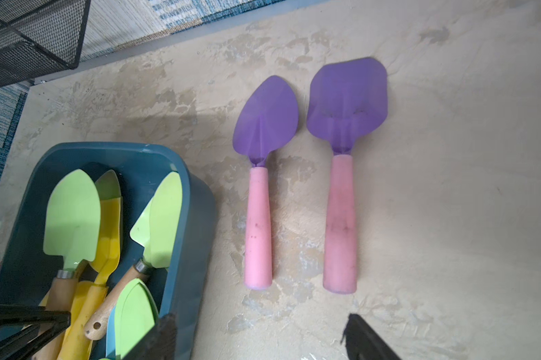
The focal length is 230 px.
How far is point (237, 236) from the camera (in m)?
0.239
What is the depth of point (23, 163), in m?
0.447
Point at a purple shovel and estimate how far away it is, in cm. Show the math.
Pixel: (348, 107)
Endpoints: (328, 290), (353, 60)
Size in pixels = sqrt((353 - 328)**2 + (290 - 60)**2) = 231 px
Physical size ~ 19.9 cm
Distance = focal length * physical size / size in pixels = 230 * 19.9 / 231 = 19.8 cm
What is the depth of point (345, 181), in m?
0.183
